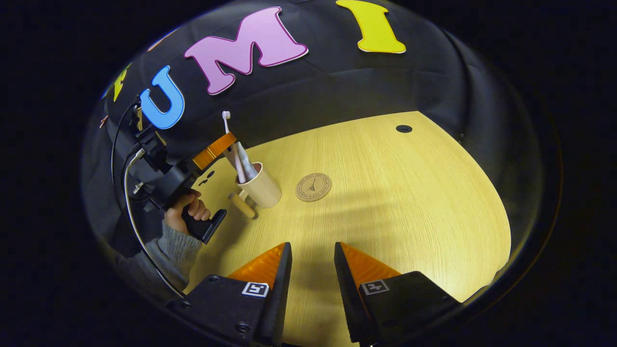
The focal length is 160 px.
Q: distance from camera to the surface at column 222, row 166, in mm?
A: 686 mm
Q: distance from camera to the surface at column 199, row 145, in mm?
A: 594 mm
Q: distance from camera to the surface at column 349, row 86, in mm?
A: 424 mm
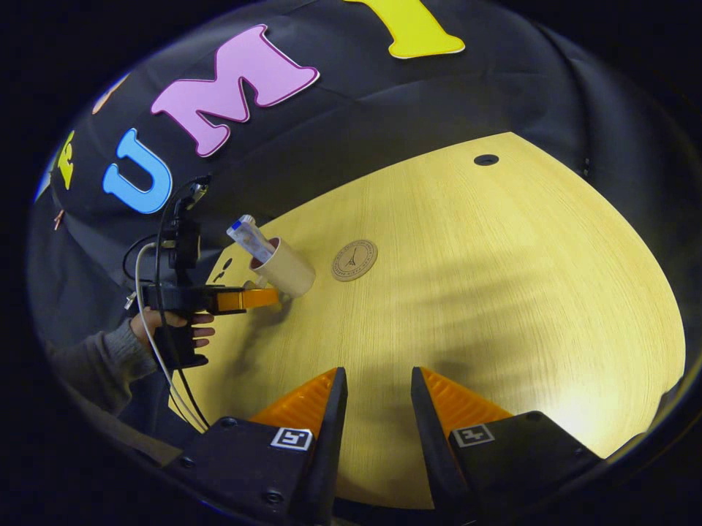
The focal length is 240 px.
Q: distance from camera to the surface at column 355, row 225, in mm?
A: 477 mm
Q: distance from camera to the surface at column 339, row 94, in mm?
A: 385 mm
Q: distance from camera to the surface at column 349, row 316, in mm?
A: 335 mm
